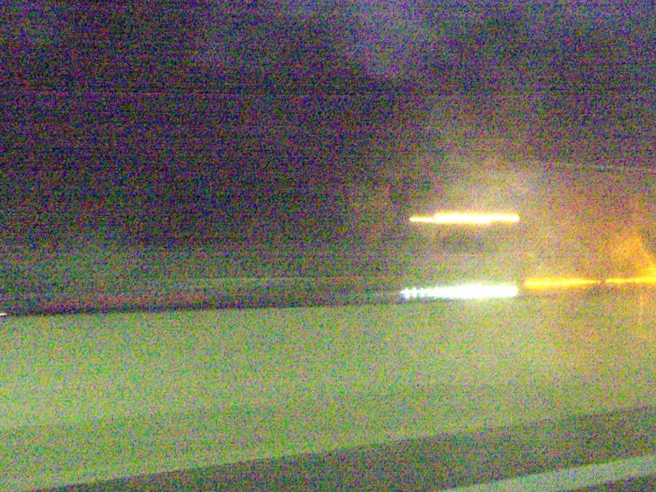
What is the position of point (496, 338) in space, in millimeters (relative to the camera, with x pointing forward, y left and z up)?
(5711, -1291, -686)

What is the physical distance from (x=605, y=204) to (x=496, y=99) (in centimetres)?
2885

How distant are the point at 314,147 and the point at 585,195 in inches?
620

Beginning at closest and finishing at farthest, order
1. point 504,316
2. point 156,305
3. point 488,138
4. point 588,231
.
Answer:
point 156,305 < point 504,316 < point 588,231 < point 488,138

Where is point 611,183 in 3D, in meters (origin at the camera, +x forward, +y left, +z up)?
(20.75, -8.13, 1.72)

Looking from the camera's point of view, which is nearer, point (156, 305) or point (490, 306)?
point (156, 305)

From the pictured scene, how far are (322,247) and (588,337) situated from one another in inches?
962

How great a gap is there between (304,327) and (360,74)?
4092 cm

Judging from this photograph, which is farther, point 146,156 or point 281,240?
point 146,156

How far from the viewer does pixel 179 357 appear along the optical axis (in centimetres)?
499

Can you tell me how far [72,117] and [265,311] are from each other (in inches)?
1400

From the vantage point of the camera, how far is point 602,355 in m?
6.09

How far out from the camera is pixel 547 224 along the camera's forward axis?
20.3 meters

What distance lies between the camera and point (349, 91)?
4482 centimetres

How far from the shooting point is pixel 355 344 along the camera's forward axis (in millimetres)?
5357

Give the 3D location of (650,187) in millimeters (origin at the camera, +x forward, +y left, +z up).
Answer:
(21403, -9598, 1668)

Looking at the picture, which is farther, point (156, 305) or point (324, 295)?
point (324, 295)

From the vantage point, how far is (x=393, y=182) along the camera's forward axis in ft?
113

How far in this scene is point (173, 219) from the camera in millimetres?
30927

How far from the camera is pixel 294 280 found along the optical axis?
19.8ft

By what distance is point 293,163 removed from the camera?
33.5 m

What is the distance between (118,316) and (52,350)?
1.30 ft

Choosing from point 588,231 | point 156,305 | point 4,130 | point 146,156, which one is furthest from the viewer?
point 146,156
